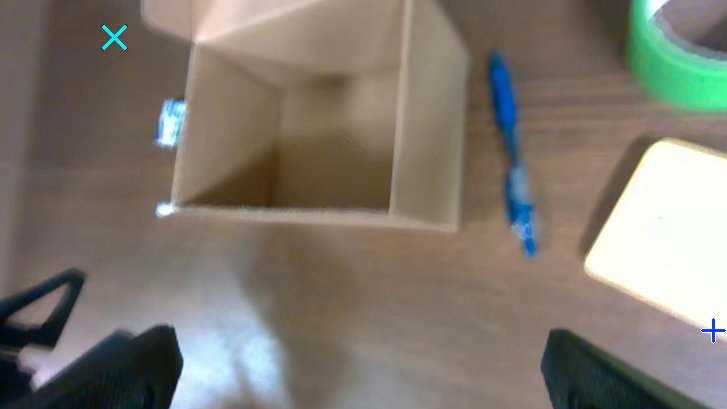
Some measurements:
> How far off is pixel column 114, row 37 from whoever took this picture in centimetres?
59.8 cm
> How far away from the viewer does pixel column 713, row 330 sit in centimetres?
19.7 cm
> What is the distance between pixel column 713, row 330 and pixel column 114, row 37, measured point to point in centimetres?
77.7 cm
